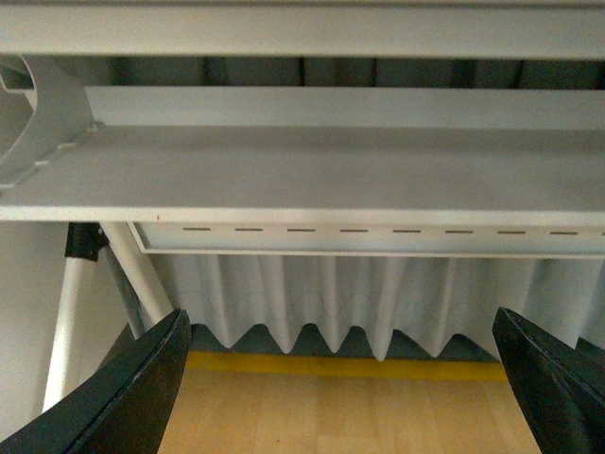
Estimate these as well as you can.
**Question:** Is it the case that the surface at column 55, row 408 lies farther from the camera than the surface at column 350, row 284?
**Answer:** No

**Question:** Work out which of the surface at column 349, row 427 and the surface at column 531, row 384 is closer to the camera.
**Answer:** The surface at column 531, row 384 is closest.

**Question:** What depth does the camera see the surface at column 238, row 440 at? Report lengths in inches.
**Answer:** 27.9 inches from the camera.

